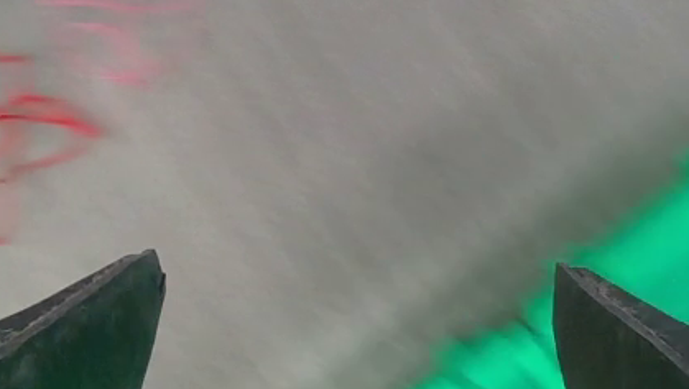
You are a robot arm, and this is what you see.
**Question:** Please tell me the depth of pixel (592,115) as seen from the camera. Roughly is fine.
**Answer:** 37 cm.

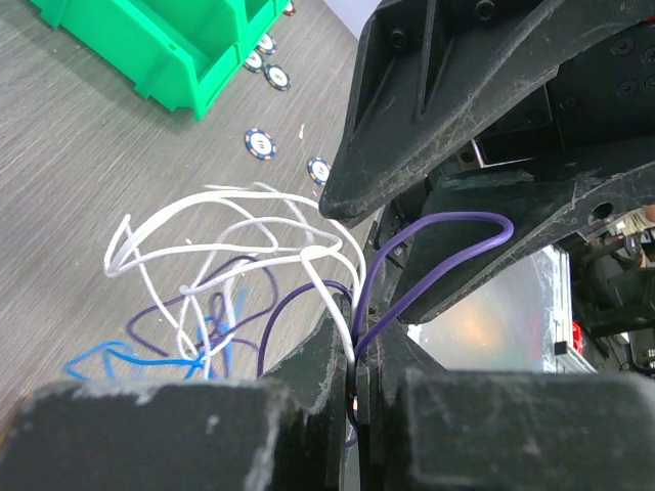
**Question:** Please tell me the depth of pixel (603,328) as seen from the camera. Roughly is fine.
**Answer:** 240 cm.

